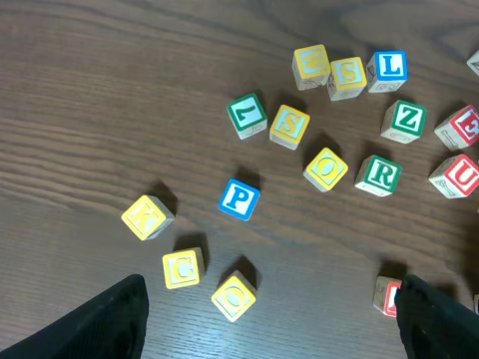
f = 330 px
required jaw opening for the yellow block at x=233, y=297: 34 mm
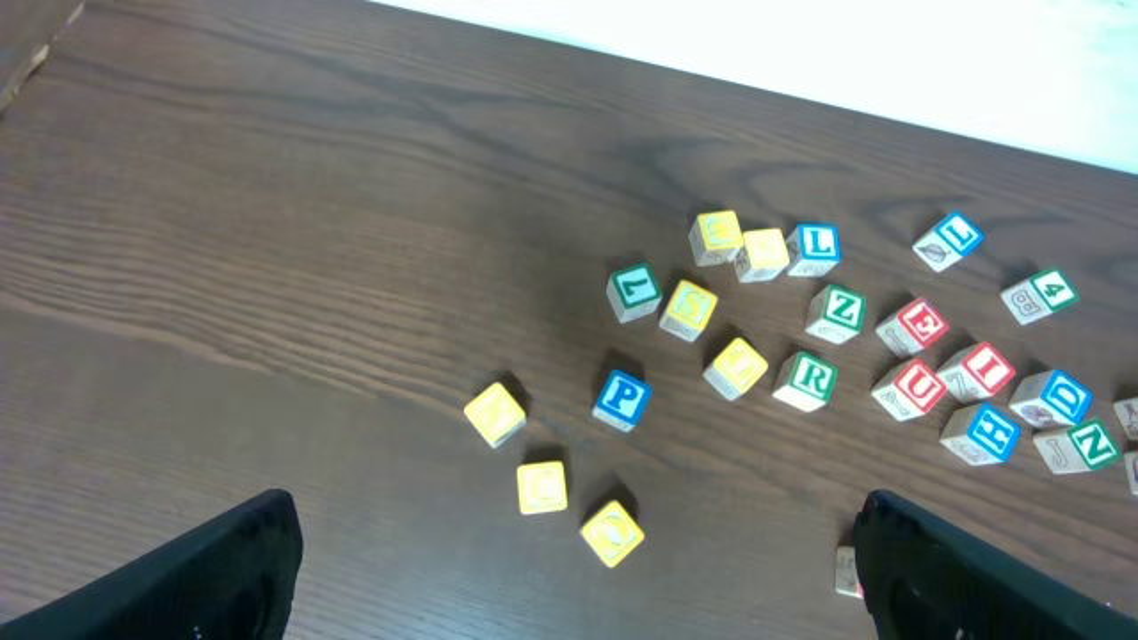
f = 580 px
required jaw opening for the pale block at x=713, y=237: 38 mm
